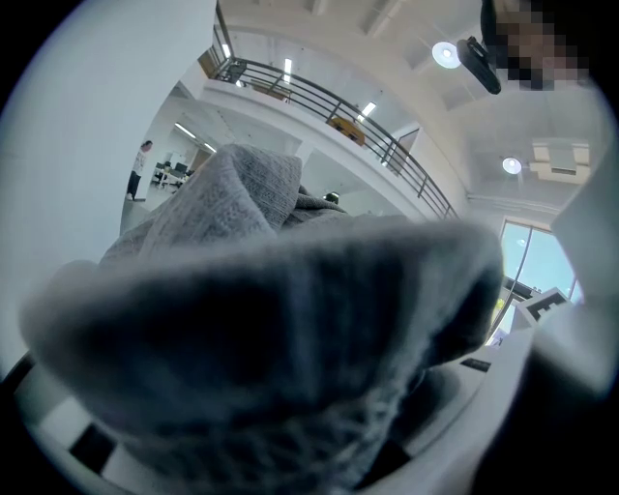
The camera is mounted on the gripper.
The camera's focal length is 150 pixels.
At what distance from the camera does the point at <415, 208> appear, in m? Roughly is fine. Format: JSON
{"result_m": 2.8}
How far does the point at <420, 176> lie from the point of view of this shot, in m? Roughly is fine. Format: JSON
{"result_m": 2.8}
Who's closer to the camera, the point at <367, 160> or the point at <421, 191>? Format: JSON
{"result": "point at <367, 160>"}
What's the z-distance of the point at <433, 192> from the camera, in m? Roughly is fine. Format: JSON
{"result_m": 2.9}
